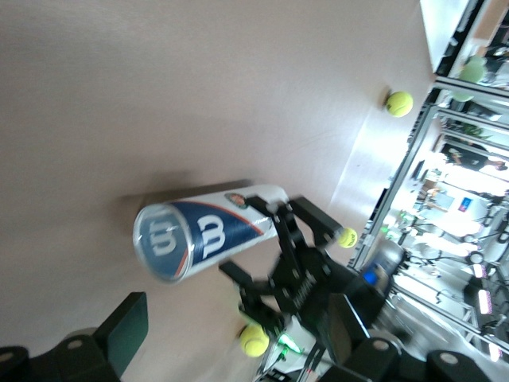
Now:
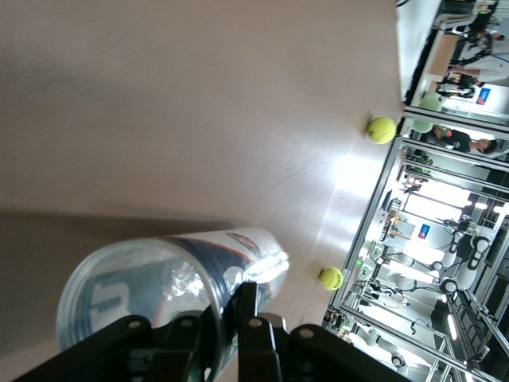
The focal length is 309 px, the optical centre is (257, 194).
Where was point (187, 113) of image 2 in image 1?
[221, 106]
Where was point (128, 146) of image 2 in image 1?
[187, 128]
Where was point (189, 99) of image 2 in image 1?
[223, 97]
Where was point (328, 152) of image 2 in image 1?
[340, 125]
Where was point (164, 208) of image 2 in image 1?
[206, 166]
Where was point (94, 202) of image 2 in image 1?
[169, 161]
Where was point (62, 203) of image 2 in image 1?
[154, 161]
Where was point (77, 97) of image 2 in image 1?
[163, 104]
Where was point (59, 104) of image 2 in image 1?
[155, 109]
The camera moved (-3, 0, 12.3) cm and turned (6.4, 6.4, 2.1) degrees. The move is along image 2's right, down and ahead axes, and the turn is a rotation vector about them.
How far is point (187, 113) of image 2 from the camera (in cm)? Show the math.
In image 1: (221, 106)
Lens distortion: small
With the camera's turn undone = (221, 106) rotated by (-6.4, -6.4, -2.1) degrees = (184, 143)
Parallax in y = 143 - 113 = 30 px
Pixels from centre = 143 - 194 = -51 px
Depth = (focal length × move down - pixels from centre × move ahead) / parallax = (309 × 0 - (-51) × 12.3) / 30 = (0 - (-627.3)) / 30 = 627.3 / 30 = 20.9 cm
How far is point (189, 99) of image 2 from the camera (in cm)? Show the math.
In image 1: (223, 97)
Lens distortion: small
With the camera's turn undone = (223, 97) rotated by (-6.4, -6.4, -2.1) degrees = (186, 134)
Parallax in y = 134 - 99 = 35 px
Pixels from centre = 134 - 194 = -60 px
Depth = (focal length × move down - pixels from centre × move ahead) / parallax = (309 × 0 - (-60) × 12.3) / 35 = (0 - (-738)) / 35 = 738 / 35 = 21.1 cm
